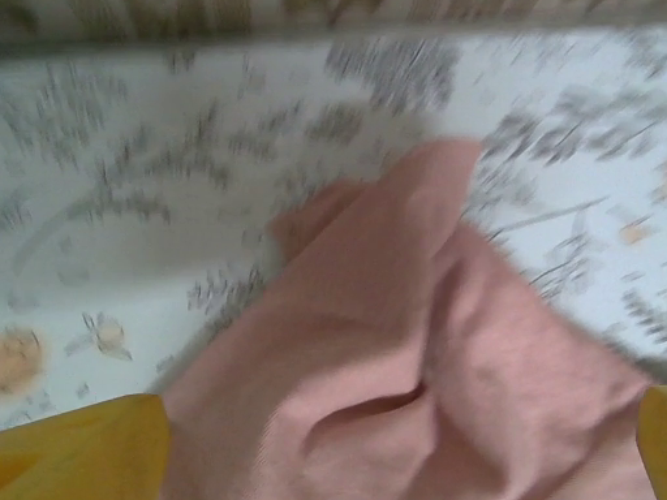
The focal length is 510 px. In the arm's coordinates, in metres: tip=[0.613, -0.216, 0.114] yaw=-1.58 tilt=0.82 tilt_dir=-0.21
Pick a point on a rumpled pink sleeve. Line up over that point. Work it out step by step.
Rumpled pink sleeve: at (400, 345)
Spot straight below the gripper: (359, 413)
Offset right in the picture: about 0.010 m
Offset up in the picture: about 0.018 m
Picture right, in the arm's axes = (cos(yaw), sin(yaw)) = (cos(-1.58), sin(-1.58)) = (-0.009, -1.000)
Picture up, in the arm's axes = (-sin(yaw), cos(yaw)) = (1.000, -0.009)
Move = offset right * picture right + offset up * picture up = 0.010 * (-0.009, -1.000) + 0.018 * (1.000, -0.009) = (0.018, -0.010) m
Goal = tip + move = (0.613, -0.216) + (0.018, -0.010) = (0.631, -0.226) m
Length of the move = sqrt(0.018^2 + (-0.010)^2) = 0.021 m
Lined up to begin with (within 0.02 m)? 0.021 >= 0.02, so no
